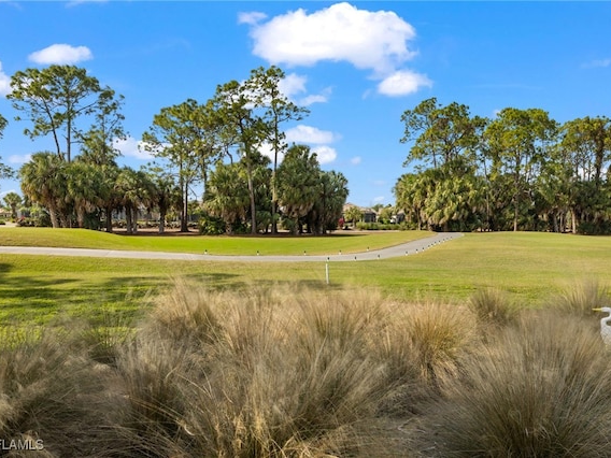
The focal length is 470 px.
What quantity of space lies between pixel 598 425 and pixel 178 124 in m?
56.0

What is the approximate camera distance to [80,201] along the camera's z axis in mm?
42919

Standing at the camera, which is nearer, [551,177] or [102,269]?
[102,269]

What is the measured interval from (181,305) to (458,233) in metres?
45.3

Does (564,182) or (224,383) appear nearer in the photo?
(224,383)

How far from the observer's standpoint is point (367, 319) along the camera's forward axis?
5335 mm

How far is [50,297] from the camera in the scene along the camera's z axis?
9.59 meters

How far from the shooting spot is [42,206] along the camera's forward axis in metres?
50.3

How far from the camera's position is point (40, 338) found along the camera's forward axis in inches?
149

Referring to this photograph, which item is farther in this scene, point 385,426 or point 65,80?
point 65,80

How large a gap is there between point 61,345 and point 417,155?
5951 centimetres

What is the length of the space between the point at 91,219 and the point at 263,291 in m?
46.2

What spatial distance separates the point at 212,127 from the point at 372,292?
4789 cm

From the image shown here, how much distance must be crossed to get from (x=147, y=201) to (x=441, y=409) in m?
48.6

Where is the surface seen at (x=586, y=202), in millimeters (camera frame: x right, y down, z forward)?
(35362, -3310, 58196)

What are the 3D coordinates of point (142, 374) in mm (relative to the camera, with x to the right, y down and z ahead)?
(-1147, 1027, 3321)

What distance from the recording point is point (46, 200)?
43.0m

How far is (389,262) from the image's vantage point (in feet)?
63.9

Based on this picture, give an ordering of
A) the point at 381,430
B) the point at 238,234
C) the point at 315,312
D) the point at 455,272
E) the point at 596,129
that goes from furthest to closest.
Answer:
the point at 596,129, the point at 238,234, the point at 455,272, the point at 315,312, the point at 381,430

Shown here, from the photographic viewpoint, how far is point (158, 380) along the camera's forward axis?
10.8ft

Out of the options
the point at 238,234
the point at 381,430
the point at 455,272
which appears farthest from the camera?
the point at 238,234

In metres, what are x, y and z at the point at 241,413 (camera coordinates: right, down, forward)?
(-0.36, 1.05, 2.67)

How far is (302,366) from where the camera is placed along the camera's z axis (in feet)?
11.0
